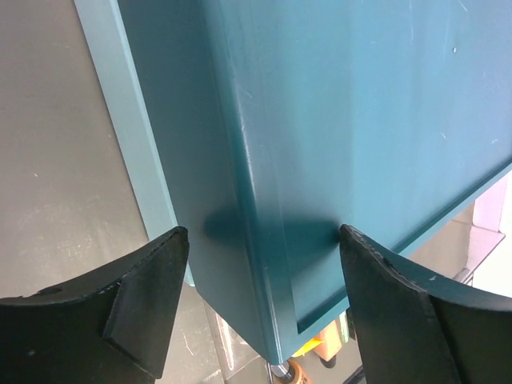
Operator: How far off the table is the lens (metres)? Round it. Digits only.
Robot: 0.24
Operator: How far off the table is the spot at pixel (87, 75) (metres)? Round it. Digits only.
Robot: 0.00
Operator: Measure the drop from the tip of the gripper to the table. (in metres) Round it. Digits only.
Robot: 0.13
